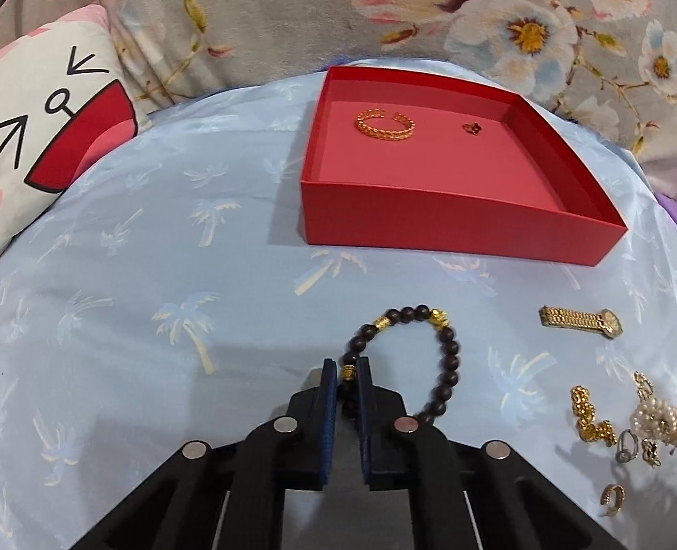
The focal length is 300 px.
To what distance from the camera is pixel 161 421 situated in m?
0.106

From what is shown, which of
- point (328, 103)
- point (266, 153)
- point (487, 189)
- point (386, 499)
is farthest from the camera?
point (328, 103)

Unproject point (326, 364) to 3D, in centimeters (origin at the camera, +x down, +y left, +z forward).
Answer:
(3.5, 0.5, 11.4)

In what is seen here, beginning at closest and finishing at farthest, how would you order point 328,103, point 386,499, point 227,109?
point 386,499 < point 328,103 < point 227,109

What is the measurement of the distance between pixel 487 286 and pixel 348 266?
85 mm

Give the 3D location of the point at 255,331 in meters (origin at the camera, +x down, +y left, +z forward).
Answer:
(0.028, 0.041, 0.141)

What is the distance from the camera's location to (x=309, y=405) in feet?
0.297

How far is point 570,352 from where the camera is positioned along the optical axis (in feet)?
0.433

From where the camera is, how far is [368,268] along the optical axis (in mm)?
171

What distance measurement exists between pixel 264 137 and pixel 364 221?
191 mm

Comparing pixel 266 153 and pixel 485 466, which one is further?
pixel 266 153

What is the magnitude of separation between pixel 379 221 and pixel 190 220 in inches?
5.44

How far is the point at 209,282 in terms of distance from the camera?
162 mm

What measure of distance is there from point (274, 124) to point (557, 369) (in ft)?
1.125

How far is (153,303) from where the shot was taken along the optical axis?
15.0cm

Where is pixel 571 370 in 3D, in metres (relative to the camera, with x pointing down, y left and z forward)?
(0.052, -0.132, 0.124)

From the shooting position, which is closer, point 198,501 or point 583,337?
point 198,501

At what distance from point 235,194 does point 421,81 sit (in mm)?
251

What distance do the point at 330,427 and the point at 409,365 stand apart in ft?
0.196

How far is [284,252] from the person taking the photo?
179mm

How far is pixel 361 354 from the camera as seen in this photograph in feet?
0.442

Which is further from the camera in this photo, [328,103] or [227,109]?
[227,109]

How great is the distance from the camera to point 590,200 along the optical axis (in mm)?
184
